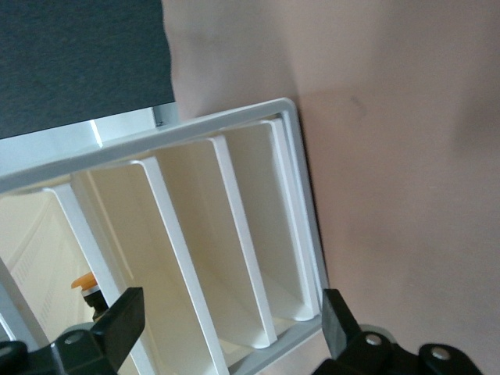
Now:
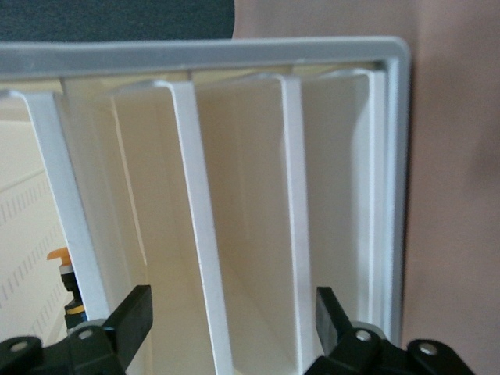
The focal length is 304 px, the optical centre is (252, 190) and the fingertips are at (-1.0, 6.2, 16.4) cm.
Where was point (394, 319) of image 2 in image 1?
[322, 279]
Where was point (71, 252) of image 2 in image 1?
[98, 280]
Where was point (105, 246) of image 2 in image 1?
[115, 271]
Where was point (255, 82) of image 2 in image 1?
[196, 140]
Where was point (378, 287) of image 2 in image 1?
[307, 258]
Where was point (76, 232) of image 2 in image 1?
[97, 265]
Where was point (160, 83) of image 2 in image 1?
[134, 161]
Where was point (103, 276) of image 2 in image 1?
[119, 291]
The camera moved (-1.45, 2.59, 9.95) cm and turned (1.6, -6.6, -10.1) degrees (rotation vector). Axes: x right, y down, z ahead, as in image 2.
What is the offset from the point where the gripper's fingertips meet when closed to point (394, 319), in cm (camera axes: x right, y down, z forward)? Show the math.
In image 1: (322, 279)
Lens distortion: small
With the camera's turn undone = (322, 279) rotated by (-1.6, 6.6, 10.1) degrees = (342, 306)
Shift in x = 342 - 394 = -52 px
Pixels from centre = 342 - 252 = 90 px
Depth = (focal length * move right - pixels from centre * move ahead) / shift = (304 * (-1.45) - 90 * 9.95) / (-52) = (-440.8 - 895.5) / (-52) = -1336.3 / (-52) = 25.7 cm
Right of the camera ~ 12.2 cm
Down from the camera ~ 11.1 cm
Offset = (right, down, depth) - fingertips = (12.2, 11.1, 25.7) - (-1.0, 6.2, 16.4) = (13.2, 4.9, 9.3) cm
Would closing now pinch that exact spot? no
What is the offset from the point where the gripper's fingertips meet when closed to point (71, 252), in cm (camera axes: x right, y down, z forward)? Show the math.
In image 1: (98, 280)
Lens distortion: small
With the camera's turn undone = (98, 280) rotated by (-1.6, 6.6, 10.1) degrees = (125, 260)
Shift in x = 125 - 71 = 54 px
Pixels from centre = 125 - 252 = -127 px
Depth = (focal length * move right - pixels from centre * move ahead) / shift = (304 * (-1.45) - (-127) * 9.95) / 54 = (-440.8 - (-1263.65)) / 54 = 822.85 / 54 = 15.2 cm
Right of the camera ~ -9.2 cm
Down from the camera ~ 3.1 cm
Offset = (right, down, depth) - fingertips = (-9.2, 3.1, 15.2) - (-1.0, 6.2, 16.4) = (-8.2, -3.1, -1.2) cm
Would closing now pinch that exact spot? no
